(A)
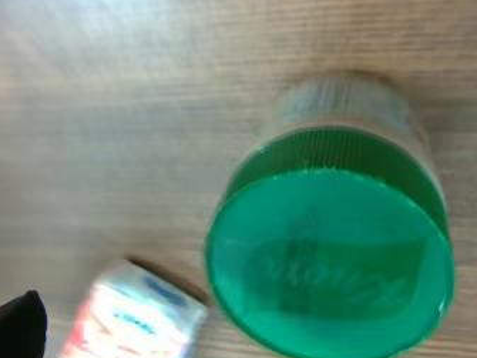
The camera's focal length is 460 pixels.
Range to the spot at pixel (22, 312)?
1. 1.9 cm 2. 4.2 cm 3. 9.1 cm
3

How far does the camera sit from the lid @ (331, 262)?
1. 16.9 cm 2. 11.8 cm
2

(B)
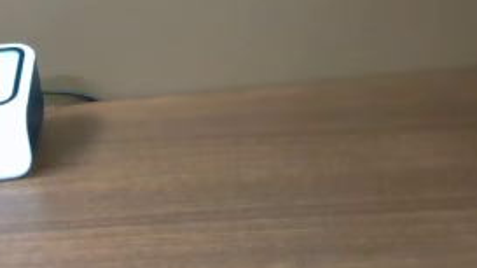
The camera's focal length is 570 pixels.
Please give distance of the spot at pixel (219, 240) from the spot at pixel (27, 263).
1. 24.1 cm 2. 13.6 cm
2

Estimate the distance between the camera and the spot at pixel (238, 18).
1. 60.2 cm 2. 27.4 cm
1

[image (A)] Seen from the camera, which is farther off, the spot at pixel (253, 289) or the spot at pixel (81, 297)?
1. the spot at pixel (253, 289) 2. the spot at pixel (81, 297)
2

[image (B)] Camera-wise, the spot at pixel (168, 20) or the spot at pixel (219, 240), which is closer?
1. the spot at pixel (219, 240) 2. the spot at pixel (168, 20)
1

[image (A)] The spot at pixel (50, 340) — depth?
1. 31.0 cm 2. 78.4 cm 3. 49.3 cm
1

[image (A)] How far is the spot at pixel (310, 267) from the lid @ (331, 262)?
0.5 cm

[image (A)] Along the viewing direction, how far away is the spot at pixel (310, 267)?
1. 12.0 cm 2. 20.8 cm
1

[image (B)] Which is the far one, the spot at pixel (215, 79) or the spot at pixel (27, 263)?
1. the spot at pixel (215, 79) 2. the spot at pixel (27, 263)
1

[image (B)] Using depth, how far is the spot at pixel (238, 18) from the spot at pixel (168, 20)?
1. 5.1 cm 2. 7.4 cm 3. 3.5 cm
2

